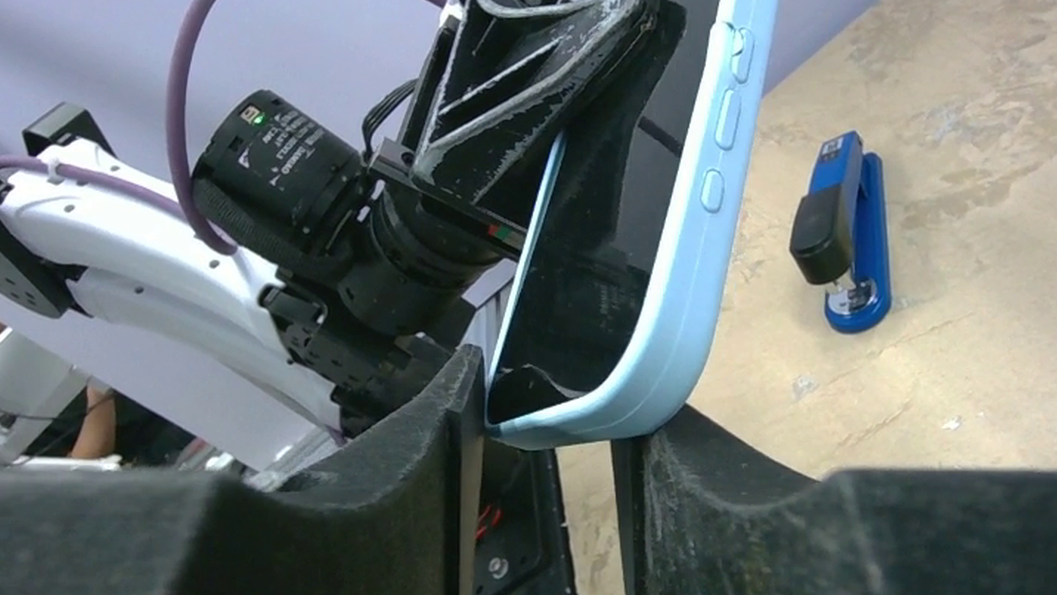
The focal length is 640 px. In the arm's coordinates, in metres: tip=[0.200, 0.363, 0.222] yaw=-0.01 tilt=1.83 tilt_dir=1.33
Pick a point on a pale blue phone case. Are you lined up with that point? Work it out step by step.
Pale blue phone case: at (642, 393)
Spot straight below the gripper: (549, 357)
Gap right in the picture ≈ 0.029 m
Gap up in the picture ≈ -0.048 m
Picture right, in the arm's axes = (cos(yaw), sin(yaw)) = (cos(-0.01), sin(-0.01)) = (1.000, -0.010)
Picture up, in the arm's axes = (-sin(yaw), cos(yaw)) = (0.010, 1.000)
Move = gap right × picture right + gap up × picture up = 0.029 × (1.000, -0.010) + (-0.048) × (0.010, 1.000) = (0.029, -0.048) m
Target = tip + move = (0.200, 0.363) + (0.029, -0.048) = (0.229, 0.315) m
Distance to move = √(0.029² + (-0.048)²) = 0.056 m
Lined up (within 0.02 m)? 0.056 ≥ 0.02, so no
